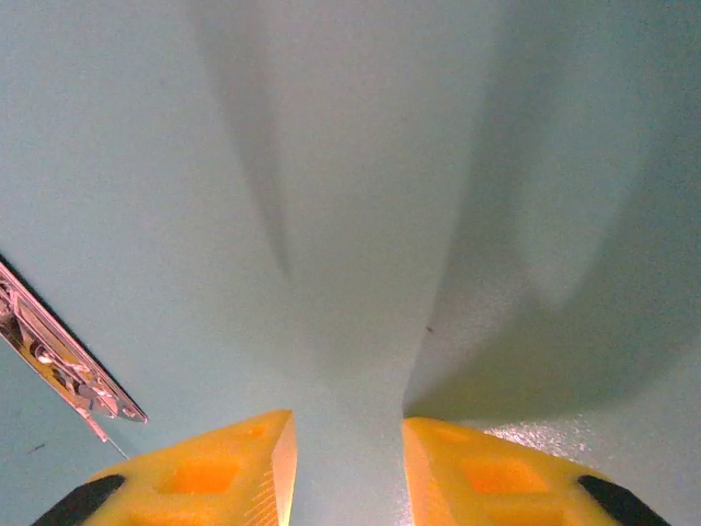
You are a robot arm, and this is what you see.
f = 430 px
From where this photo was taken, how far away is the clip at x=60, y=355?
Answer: 161 mm.
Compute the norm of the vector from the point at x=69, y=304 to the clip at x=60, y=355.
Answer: 33 mm.
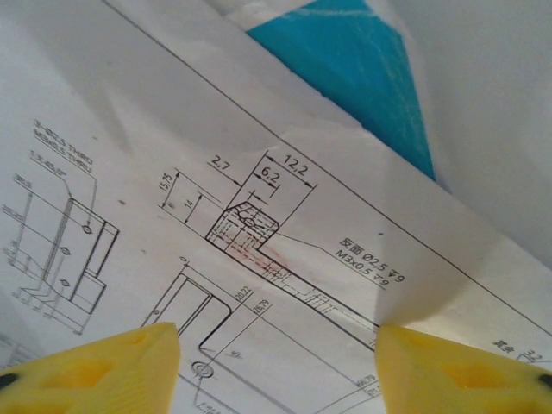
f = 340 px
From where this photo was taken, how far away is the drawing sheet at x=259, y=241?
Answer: 87 mm.
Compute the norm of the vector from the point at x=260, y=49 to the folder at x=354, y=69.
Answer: 18 mm.
